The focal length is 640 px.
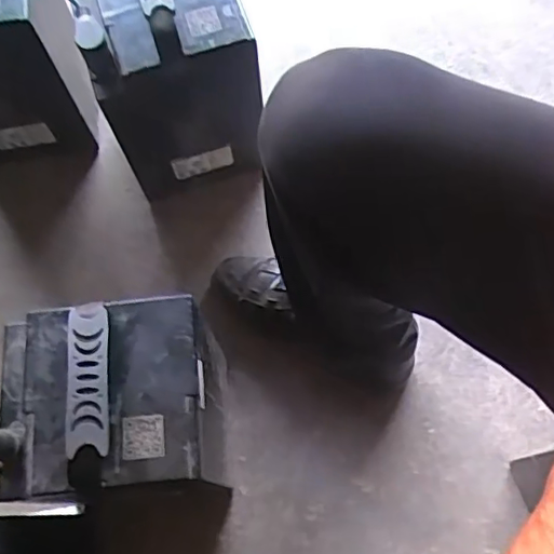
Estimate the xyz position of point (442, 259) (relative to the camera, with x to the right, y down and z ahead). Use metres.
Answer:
(0.110, -0.011, 0.422)

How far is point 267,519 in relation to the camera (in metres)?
0.725

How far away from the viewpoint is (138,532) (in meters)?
0.745

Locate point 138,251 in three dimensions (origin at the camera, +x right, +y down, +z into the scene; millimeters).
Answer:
(-181, -34, 830)

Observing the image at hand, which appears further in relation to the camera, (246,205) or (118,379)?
(246,205)

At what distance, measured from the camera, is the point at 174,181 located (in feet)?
2.706

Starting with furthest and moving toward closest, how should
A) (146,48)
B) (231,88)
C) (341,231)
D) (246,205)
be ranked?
(246,205)
(231,88)
(146,48)
(341,231)

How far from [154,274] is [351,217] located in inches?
18.36

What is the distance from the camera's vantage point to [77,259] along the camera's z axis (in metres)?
0.829

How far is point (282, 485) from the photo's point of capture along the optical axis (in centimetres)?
73.9

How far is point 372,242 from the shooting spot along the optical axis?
1.386 feet

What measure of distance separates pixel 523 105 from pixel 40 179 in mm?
665

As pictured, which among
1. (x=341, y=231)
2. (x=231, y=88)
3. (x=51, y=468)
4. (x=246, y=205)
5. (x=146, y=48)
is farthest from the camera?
(x=246, y=205)

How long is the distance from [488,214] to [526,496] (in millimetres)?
442

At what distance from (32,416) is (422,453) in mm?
441

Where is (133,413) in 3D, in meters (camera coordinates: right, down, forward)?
(-0.117, 0.111, 0.518)

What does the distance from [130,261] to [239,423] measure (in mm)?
253

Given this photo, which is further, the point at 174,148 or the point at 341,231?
the point at 174,148

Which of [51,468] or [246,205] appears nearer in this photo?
[51,468]

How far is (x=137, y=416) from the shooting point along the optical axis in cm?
51.6

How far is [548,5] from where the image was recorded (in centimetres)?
94.3

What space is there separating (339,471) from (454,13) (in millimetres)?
680

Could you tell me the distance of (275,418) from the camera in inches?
29.99
